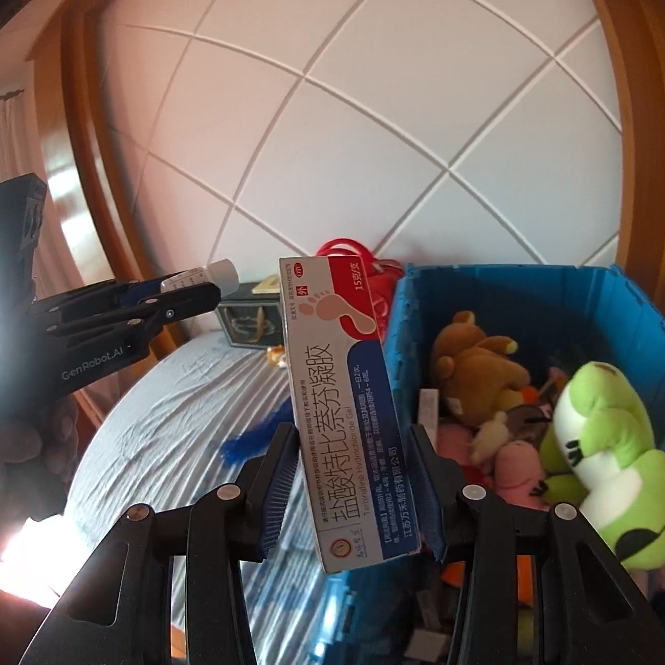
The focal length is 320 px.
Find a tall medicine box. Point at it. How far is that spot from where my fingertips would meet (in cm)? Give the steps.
Where the fingertips would meet: pixel (354, 436), depth ≈ 12.9 cm
Tall medicine box: pixel (346, 403), depth ≈ 11.4 cm
Forward = object depth − fingertip depth = 11.4 − 12.9 = -1.5 cm
Right of the fingertips ≈ -0.3 cm
Down from the fingertips ≈ -1.7 cm
Distance = √(forward² + right² + down²) = √((-1.5)² + (-0.3)² + (-1.7)²) = 2.3 cm
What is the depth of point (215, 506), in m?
0.068
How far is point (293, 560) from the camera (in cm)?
43.5
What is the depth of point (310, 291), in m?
0.130
